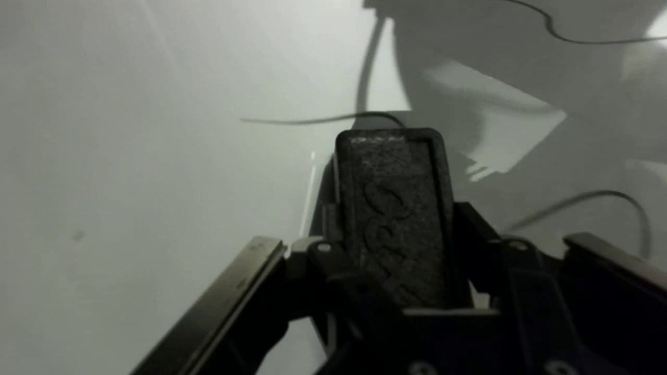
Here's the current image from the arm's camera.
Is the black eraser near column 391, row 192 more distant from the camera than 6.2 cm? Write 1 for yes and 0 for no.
1
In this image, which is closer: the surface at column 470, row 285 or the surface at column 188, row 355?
surface at column 188, row 355
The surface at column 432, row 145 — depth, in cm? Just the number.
16.2
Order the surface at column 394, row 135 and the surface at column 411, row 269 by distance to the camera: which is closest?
surface at column 411, row 269
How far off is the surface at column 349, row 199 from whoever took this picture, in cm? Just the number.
14.5
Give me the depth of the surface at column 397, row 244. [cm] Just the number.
14.0
